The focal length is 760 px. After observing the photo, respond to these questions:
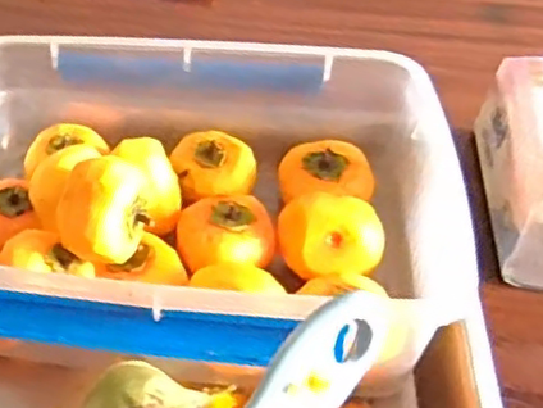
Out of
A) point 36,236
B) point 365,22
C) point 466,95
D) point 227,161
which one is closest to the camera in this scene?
point 36,236

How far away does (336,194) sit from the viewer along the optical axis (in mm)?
504

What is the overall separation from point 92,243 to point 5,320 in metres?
0.06

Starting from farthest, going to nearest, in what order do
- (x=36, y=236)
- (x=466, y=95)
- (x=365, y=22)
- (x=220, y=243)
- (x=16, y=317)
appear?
1. (x=365, y=22)
2. (x=466, y=95)
3. (x=220, y=243)
4. (x=36, y=236)
5. (x=16, y=317)

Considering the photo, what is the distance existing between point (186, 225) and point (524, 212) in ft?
0.67

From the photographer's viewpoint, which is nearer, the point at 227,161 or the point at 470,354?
the point at 470,354

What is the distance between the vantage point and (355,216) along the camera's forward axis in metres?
0.50

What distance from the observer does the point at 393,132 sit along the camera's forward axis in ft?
1.81

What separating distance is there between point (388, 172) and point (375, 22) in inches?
10.34

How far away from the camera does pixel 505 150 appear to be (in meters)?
0.57

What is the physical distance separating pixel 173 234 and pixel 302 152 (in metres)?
0.11

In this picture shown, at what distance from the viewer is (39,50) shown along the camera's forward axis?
1.678 ft

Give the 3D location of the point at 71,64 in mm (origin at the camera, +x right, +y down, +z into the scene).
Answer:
(-143, -100, 525)

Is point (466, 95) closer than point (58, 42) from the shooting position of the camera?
No

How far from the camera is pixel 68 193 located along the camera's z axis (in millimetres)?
414

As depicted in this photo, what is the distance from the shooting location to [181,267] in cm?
46.7

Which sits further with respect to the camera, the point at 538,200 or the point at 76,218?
the point at 538,200

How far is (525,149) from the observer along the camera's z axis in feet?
1.75

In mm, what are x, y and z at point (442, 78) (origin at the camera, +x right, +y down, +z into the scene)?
(142, -110, 710)

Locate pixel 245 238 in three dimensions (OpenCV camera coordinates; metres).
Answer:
(-0.019, 0.021, 0.490)

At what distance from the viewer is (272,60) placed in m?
0.53

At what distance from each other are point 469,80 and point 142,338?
1.419 ft

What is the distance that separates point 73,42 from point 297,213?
0.19 metres
